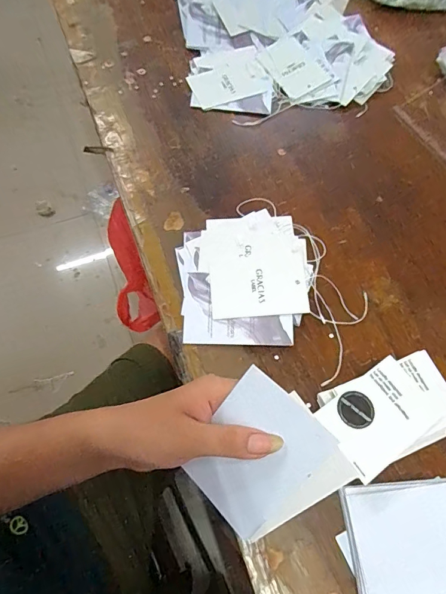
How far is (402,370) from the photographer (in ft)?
1.118

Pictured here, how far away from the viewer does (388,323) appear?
1.268 ft

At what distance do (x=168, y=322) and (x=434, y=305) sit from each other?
260mm

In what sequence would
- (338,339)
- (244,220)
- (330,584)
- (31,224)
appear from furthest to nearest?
(31,224)
(244,220)
(338,339)
(330,584)

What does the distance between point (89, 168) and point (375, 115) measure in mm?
1139

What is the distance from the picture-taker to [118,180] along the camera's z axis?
1.482ft

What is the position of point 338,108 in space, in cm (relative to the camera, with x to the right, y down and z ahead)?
(14.7, -24.1, 51.6)

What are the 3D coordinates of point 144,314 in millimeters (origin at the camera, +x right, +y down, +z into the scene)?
(-179, 40, 926)

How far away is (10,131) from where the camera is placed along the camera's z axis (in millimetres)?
1502

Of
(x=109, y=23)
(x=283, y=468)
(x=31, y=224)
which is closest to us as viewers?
(x=283, y=468)

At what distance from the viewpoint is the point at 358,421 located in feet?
1.047

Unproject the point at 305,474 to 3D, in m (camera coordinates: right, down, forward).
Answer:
(0.051, 0.111, 0.253)

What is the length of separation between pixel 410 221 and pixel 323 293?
5.65 inches

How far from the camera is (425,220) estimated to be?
0.449 meters

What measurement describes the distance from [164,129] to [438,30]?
0.449 meters

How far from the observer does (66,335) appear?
3.738ft

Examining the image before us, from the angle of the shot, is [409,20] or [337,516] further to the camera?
[409,20]

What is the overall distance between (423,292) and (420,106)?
0.920ft

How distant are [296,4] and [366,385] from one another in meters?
0.537

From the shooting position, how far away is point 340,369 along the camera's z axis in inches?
14.32

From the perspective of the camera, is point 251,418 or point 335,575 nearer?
point 251,418

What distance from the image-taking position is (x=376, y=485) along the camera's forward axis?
0.318 metres
